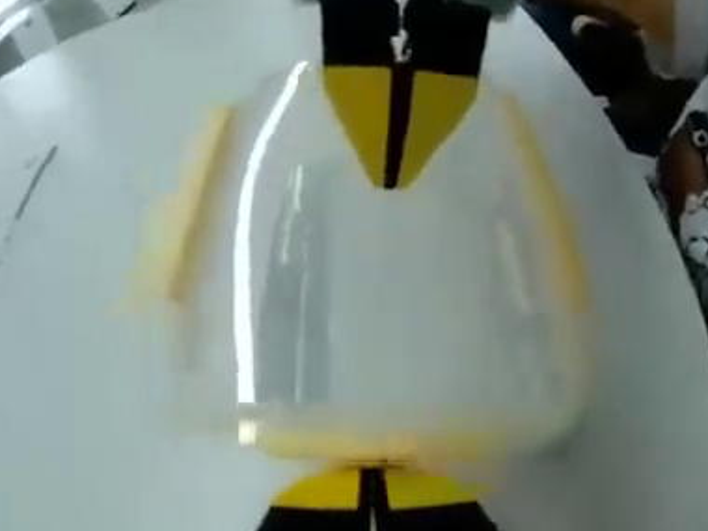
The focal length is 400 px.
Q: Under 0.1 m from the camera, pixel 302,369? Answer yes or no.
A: no
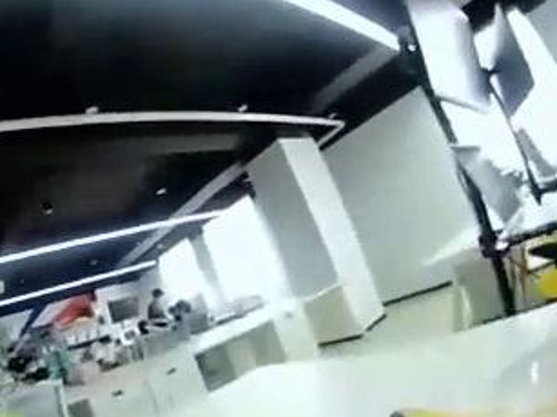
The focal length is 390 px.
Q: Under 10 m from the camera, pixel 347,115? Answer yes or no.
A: yes
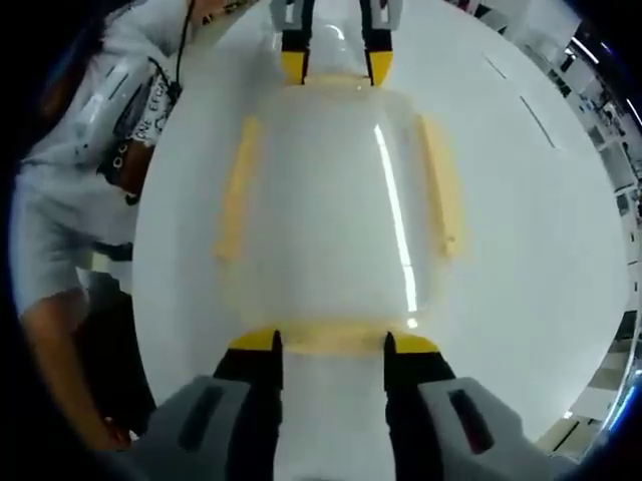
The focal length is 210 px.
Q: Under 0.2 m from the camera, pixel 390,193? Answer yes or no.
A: yes
